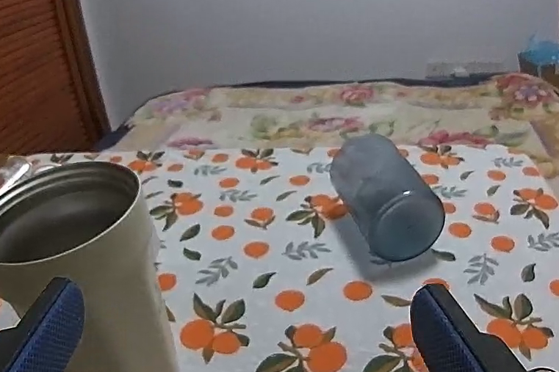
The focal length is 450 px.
Could a parallel gripper set to 3.9 cm close around the grey-blue translucent cup @ <399, 218>? -> No
farther from camera: the large cream faceted cup @ <77, 221> or the grey-blue translucent cup @ <399, 218>? -> The grey-blue translucent cup
